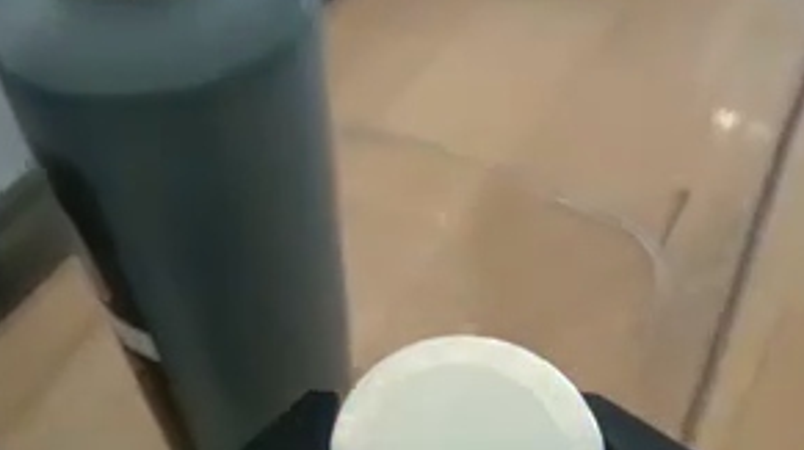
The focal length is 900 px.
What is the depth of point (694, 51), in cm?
32.7
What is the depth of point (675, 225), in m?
0.28
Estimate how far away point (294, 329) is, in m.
0.16
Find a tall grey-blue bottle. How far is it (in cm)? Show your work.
Location: (150, 4)
Endpoints: (37, 154), (320, 22)
Size in the image = √((320 - 37)² + (154 - 22)²) = 312 px
True size ≈ 4.4 cm
Distance from the camera = focal length × true size / size in the image = 900 × 4.4 / 312 = 12.7 cm
